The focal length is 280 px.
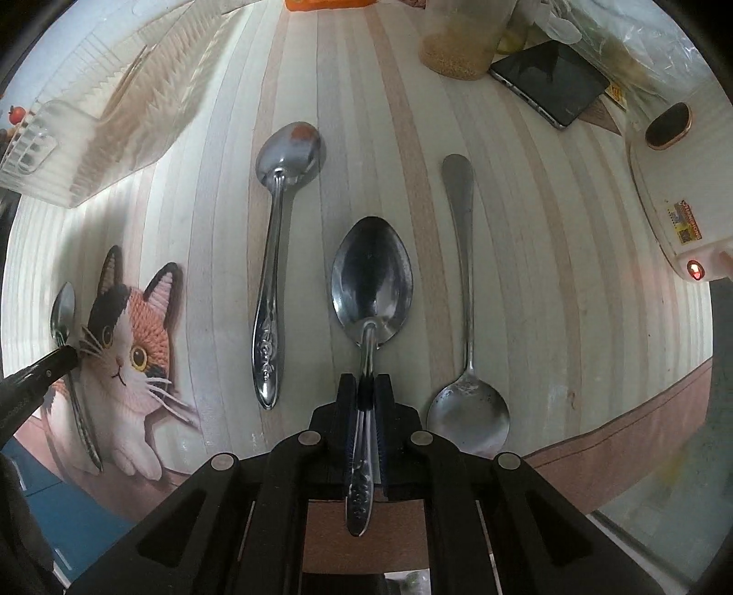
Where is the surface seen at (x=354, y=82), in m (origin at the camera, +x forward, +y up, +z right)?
(0.142, 0.149, -0.009)

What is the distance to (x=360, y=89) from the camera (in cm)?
14.1

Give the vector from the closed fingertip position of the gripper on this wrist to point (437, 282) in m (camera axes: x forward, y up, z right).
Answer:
(0.002, 0.049, 0.032)

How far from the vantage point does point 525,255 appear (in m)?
0.132

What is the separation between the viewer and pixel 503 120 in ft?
0.456

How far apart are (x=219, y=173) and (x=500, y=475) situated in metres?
0.190

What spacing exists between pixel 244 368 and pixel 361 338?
0.061m

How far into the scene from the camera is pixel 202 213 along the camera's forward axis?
0.136 metres

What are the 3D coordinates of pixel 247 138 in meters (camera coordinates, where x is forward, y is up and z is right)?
(0.139, 0.104, -0.074)

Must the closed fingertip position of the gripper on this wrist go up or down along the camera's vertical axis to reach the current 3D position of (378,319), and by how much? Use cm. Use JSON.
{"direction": "up", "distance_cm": 3.2}

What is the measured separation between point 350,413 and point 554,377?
0.375ft

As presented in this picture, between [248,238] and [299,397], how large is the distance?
0.275ft

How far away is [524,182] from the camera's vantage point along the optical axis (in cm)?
13.6

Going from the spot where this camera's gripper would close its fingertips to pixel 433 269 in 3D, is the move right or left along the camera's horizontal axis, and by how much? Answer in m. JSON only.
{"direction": "right", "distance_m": 0.030}

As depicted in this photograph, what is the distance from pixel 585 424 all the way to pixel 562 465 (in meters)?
0.029

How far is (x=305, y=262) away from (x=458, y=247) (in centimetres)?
7.5

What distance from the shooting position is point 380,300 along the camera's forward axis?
0.396 ft

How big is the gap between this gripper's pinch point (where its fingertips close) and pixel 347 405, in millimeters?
40

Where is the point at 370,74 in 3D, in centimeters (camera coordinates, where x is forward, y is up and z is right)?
(14.2, 15.8, 0.2)

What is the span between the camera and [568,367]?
127mm

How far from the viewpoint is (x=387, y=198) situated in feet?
0.442

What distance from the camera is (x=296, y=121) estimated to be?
139 mm
